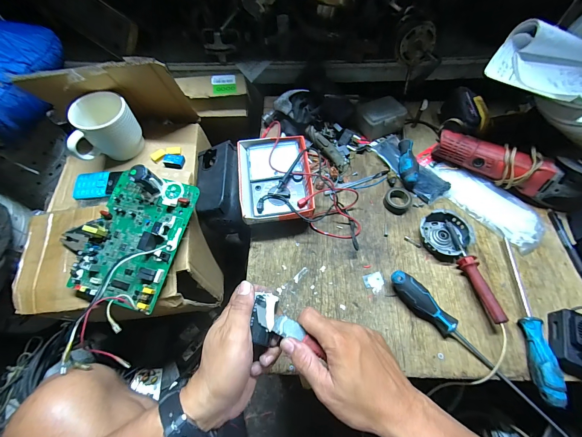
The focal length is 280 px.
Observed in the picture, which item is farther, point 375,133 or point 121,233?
point 375,133

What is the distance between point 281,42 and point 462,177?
490 millimetres

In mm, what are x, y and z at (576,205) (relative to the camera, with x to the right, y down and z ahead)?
(516, -23, 503)

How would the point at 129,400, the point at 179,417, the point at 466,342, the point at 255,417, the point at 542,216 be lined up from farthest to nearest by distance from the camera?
the point at 255,417 → the point at 542,216 → the point at 466,342 → the point at 129,400 → the point at 179,417

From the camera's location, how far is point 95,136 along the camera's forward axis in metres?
0.495

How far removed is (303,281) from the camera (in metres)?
0.486

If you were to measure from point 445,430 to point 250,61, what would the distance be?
0.718 meters

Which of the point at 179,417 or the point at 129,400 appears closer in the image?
the point at 179,417

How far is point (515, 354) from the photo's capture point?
0.419 meters

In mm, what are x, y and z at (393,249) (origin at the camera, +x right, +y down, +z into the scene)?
(187, 56, 510)

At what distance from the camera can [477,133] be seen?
0.570m

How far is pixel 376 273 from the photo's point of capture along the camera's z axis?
0.486 m

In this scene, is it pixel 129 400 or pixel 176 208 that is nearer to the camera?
pixel 129 400

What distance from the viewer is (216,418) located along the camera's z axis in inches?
10.51

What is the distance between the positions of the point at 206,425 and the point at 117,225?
1.105ft

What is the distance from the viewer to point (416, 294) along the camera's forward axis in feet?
1.414

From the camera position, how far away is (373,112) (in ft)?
2.049

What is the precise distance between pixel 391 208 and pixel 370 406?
1.215 ft

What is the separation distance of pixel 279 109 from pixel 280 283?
0.366m

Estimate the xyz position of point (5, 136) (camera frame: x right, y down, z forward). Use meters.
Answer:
(-0.521, -0.150, 0.509)

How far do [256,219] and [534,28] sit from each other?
54.5cm

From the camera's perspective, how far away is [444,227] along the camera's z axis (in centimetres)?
51.5

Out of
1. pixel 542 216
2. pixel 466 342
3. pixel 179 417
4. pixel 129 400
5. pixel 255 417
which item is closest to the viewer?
pixel 179 417
